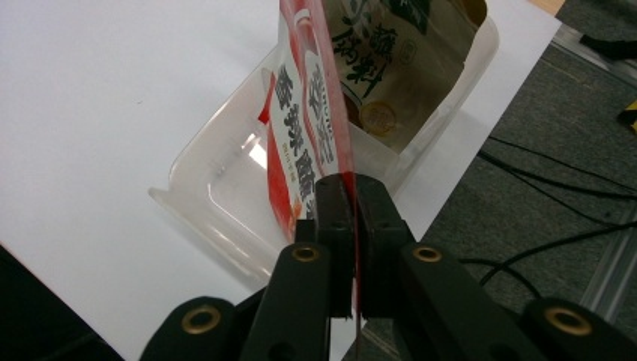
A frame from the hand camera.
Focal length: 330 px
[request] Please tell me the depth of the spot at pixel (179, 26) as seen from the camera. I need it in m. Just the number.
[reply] 0.332
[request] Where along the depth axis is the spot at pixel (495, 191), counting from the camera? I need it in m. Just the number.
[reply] 1.007
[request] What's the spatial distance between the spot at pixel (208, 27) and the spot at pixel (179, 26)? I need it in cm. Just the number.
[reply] 3.0
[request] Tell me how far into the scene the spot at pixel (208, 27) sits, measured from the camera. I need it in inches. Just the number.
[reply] 13.0
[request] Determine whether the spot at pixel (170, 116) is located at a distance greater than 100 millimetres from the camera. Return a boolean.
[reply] true
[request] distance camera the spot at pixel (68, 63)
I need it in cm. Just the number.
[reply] 32.0
